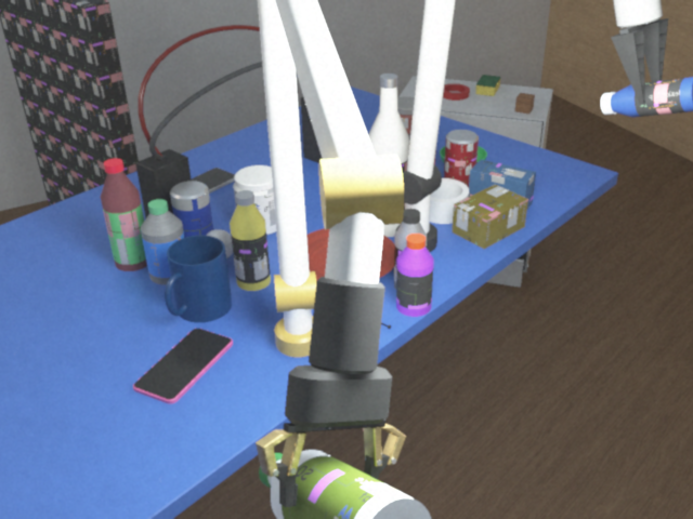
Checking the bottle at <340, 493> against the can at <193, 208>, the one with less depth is the bottle.
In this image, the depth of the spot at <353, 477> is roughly 22.8 inches.
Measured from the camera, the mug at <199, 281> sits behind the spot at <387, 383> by 23.6 inches.
